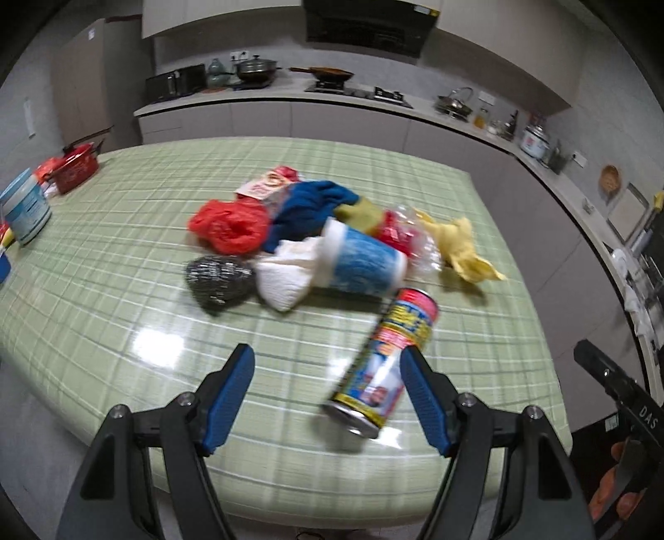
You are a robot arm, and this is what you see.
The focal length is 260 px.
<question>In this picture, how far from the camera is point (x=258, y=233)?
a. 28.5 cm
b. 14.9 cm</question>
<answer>a. 28.5 cm</answer>
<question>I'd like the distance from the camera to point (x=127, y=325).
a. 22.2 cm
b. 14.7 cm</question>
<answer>a. 22.2 cm</answer>
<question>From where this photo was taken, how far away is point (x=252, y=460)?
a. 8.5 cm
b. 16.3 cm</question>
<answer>b. 16.3 cm</answer>
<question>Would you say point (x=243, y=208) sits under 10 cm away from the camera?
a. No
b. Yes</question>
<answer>a. No</answer>
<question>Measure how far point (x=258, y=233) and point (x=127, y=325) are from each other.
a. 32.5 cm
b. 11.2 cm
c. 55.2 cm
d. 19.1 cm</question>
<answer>d. 19.1 cm</answer>
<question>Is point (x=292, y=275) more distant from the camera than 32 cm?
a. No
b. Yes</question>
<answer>a. No</answer>
